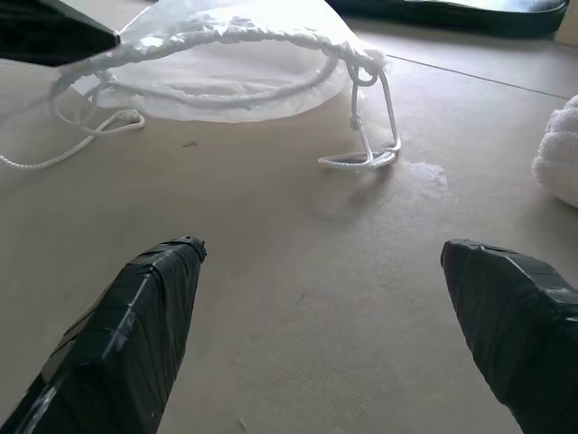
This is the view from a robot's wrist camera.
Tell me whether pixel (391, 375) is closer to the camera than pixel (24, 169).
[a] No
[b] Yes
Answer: [b] Yes
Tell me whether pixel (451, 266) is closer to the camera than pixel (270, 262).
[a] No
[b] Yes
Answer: [b] Yes
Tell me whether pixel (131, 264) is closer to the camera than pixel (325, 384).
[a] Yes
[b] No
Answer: [a] Yes
